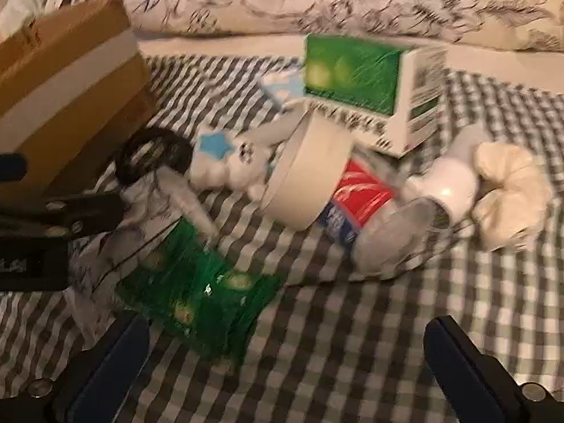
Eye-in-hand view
[request] Could the gripper sweep through the whole right half of the photo and hit the cardboard box at (382, 90)?
[reply] Yes.
[request] After rotating the frame by 180°, which direction from the green packet at (207, 302), right or left, would you look to find the tape roll?
[reply] Left.
[request] If the image were flipped top to bottom before planning, on which side, right or left, would the cardboard box at (382, 90) appear?
[reply] Right.
[request] To push the tape roll away from the green packet at (207, 302), should I put my hand on the right or left side of the tape roll, as seen from the camera?
[reply] Left.
